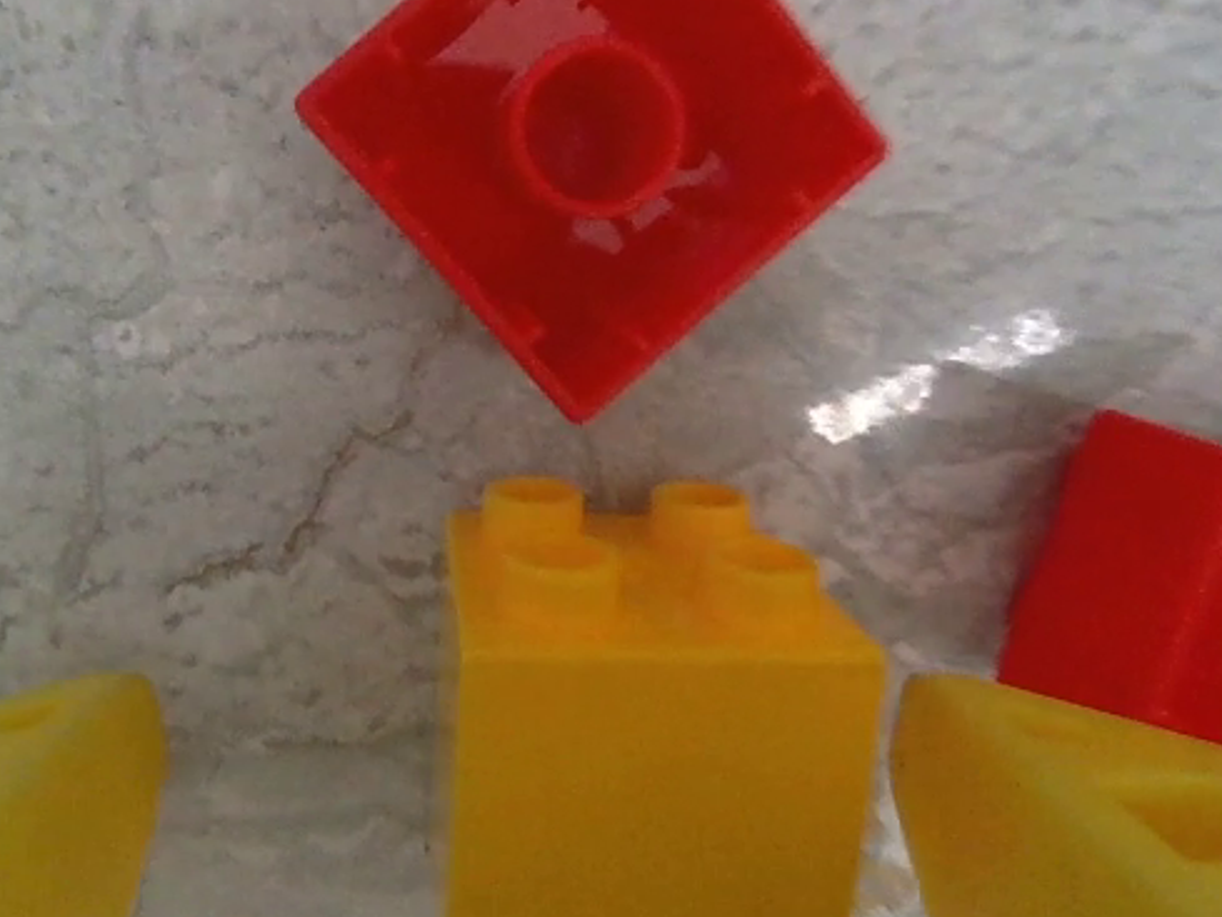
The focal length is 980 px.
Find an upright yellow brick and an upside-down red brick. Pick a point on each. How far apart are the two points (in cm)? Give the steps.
Upright yellow brick: pixel (665, 735), depth ~ 7.1 cm
Upside-down red brick: pixel (593, 111), depth ~ 7.7 cm
Difference in the image plane ~ 4.7 cm
Depth difference = 7.7 - 7.1 = 0.6 cm
Total distance = sqrt(difference in the image plane**2 + depth difference**2) = sqrt(4.7**2 + 0.6**2) = 4.7 cm
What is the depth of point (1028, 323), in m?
0.102
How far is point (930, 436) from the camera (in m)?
0.103
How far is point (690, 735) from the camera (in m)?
0.072
